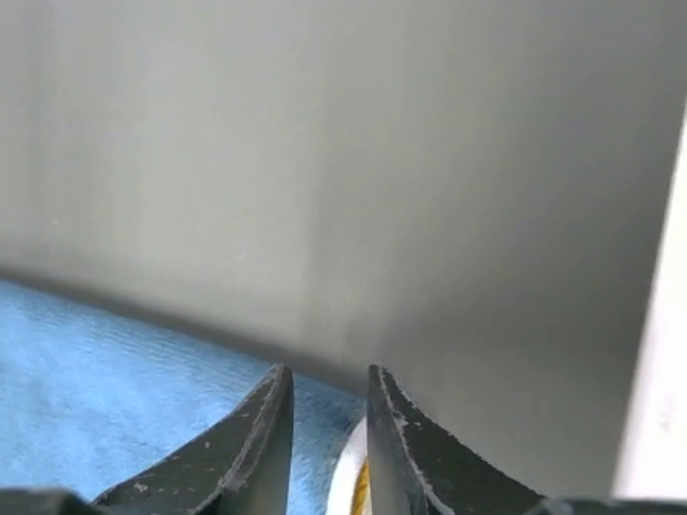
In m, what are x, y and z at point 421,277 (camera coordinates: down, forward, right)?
(0.005, 0.153, 0.020)

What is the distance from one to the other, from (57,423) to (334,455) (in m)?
0.134

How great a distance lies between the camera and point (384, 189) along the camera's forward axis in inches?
6.18

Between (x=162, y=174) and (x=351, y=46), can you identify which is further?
(x=162, y=174)

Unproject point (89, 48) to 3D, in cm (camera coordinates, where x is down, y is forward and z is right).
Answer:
(-7.1, 20.9, -8.7)

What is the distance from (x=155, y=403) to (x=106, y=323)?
0.116 ft

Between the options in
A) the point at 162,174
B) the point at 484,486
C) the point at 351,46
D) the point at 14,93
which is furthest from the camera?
the point at 14,93

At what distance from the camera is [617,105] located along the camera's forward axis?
0.128 metres

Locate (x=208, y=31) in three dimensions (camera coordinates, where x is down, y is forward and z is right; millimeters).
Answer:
(-67, 182, -40)

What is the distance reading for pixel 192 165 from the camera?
0.622ft

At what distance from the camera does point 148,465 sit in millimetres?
203

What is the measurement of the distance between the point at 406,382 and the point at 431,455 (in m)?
0.069

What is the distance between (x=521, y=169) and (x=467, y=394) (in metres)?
0.056

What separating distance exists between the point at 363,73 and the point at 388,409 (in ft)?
0.292

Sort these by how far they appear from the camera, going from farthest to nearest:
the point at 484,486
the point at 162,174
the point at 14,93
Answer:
the point at 14,93
the point at 162,174
the point at 484,486

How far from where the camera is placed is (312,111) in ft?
0.545

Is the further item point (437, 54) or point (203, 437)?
point (437, 54)

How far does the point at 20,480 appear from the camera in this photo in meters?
0.241

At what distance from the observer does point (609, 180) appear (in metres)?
0.130

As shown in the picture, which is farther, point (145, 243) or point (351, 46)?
point (145, 243)

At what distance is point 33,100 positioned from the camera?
0.227 m

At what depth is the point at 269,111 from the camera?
17.3cm

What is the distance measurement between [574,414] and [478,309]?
3.2cm
